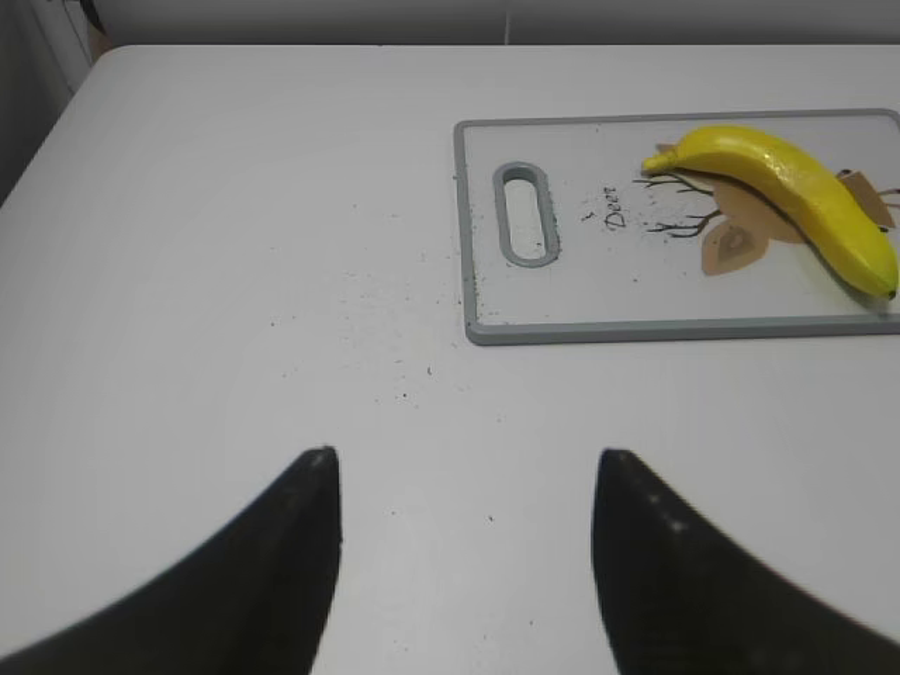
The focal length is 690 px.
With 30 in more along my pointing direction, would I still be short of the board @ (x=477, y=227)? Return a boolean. False
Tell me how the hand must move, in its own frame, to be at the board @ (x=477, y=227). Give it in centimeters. Right 1.2 cm; down 3.9 cm; forward 37.9 cm
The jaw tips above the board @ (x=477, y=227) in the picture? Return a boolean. False
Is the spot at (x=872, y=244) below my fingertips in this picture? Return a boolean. False
